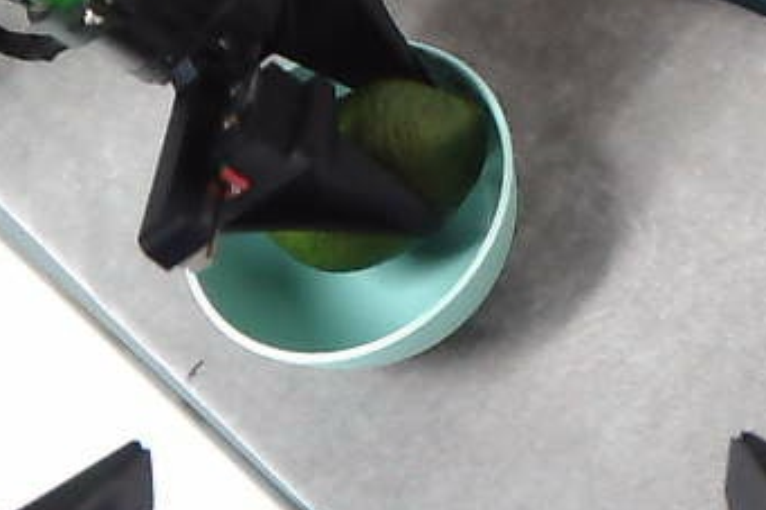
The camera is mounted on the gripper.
Operator: How far left or right should I steer the arm to line up with the teal bowl near (374, 317), in centimetres? Return JSON. Use signs: + is right.
Robot: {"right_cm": -2.4}
Operator: How much approach distance remains between the fingertips and the teal bowl near (374, 317), in centimetres? Return JSON.
Robot: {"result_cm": 22.0}
